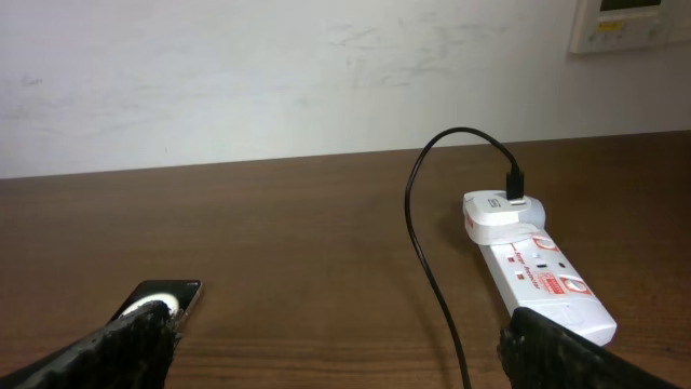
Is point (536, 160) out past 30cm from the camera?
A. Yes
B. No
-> A. Yes
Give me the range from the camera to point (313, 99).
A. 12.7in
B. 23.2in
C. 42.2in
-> B. 23.2in
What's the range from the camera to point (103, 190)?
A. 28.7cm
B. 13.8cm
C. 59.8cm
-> C. 59.8cm
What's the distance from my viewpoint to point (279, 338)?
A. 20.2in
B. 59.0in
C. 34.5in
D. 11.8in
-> D. 11.8in
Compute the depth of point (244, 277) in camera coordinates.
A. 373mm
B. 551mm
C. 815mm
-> A. 373mm
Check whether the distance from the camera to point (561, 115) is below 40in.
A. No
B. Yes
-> B. Yes
